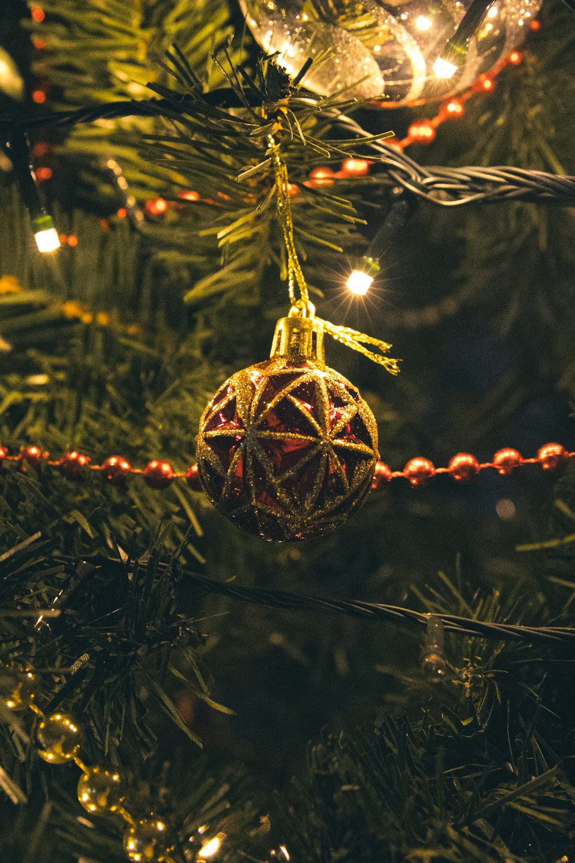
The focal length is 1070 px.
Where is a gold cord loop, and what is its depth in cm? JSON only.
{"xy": [300, 279], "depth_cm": 24.0}
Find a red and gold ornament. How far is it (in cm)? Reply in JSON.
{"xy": [287, 440], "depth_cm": 22.1}
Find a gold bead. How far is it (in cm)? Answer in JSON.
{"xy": [58, 738], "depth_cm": 21.8}
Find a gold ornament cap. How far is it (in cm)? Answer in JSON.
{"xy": [299, 334], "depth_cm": 24.2}
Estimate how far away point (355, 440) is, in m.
0.23
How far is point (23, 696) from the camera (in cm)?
21.6
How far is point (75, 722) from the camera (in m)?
0.22
